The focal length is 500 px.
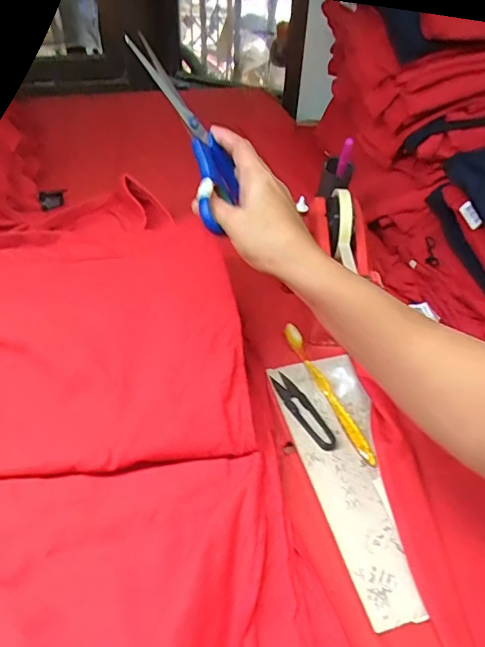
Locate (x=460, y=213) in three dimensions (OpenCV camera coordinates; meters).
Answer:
(0.252, -0.126, 0.573)

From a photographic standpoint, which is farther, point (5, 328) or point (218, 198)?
point (5, 328)

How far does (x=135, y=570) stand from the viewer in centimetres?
37.3

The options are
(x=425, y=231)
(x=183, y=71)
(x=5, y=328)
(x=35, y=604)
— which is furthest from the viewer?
(x=183, y=71)

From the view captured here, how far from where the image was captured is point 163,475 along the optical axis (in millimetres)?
421

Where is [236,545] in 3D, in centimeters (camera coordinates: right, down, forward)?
(-0.5, 17.7, 39.6)

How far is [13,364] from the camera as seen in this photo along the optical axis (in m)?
0.48

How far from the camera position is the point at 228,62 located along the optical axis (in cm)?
141.0

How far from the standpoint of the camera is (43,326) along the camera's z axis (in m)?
0.50

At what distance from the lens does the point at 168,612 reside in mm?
357

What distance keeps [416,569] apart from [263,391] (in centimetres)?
20.5

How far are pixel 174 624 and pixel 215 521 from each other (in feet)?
0.26

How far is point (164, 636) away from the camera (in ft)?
1.13

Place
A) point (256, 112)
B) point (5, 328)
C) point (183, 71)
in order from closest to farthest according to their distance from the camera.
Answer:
1. point (5, 328)
2. point (256, 112)
3. point (183, 71)

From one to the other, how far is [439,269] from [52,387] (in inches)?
18.57

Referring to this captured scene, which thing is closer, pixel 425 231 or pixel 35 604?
pixel 35 604

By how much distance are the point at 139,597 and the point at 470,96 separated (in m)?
0.59

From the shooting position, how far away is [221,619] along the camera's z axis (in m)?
0.36

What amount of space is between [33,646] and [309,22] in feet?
3.62

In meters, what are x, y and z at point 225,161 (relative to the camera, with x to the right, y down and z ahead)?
(-0.015, -0.141, 0.434)

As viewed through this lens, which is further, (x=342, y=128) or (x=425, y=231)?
(x=342, y=128)

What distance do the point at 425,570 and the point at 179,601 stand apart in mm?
195

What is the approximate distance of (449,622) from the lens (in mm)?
373
